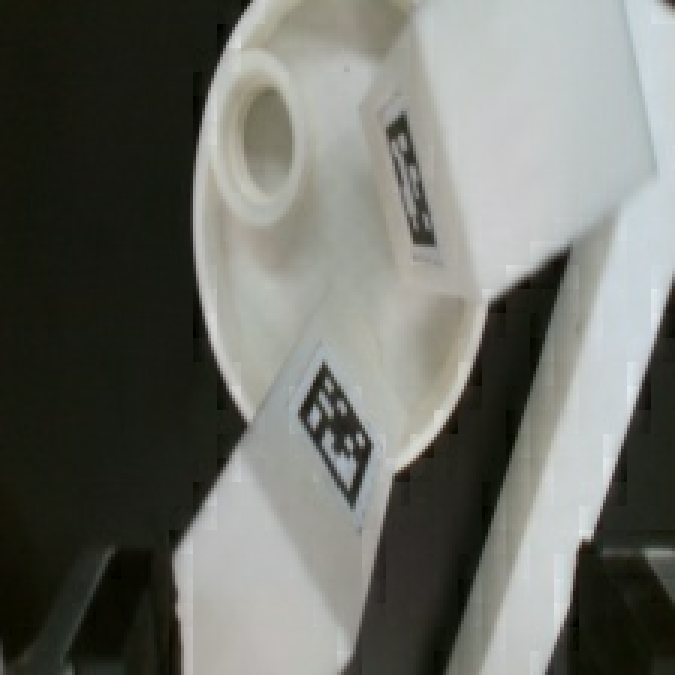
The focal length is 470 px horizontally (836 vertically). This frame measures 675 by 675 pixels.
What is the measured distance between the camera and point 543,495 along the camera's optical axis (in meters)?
0.16

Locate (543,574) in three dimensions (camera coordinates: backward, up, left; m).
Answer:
(-0.164, -0.047, -0.069)

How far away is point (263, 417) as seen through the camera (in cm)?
11.1

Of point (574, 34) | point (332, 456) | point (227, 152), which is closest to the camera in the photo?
point (574, 34)

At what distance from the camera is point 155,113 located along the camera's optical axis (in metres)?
0.19

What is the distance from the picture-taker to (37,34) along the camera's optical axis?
0.19 meters

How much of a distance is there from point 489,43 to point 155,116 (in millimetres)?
146

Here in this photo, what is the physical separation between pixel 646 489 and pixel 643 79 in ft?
0.31

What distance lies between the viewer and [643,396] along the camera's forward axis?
18.4 centimetres

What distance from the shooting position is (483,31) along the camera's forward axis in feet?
0.29

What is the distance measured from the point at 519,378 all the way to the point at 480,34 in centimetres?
11.5

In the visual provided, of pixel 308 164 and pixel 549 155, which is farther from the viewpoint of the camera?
pixel 308 164

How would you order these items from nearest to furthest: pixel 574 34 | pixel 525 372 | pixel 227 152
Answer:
pixel 574 34
pixel 227 152
pixel 525 372

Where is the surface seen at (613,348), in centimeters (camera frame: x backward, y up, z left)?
(-15.3, -0.3, -8.7)

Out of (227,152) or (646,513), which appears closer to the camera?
(227,152)

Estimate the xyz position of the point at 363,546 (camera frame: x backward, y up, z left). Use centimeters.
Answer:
(-11.8, -3.0, -0.5)

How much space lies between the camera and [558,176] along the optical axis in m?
0.09

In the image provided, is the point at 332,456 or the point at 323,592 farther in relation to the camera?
the point at 332,456

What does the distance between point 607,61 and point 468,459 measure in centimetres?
12.0

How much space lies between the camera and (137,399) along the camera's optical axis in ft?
0.68

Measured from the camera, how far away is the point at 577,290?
0.17 m

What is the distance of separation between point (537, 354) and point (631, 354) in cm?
3.7

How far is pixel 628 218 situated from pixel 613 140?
2.78 inches
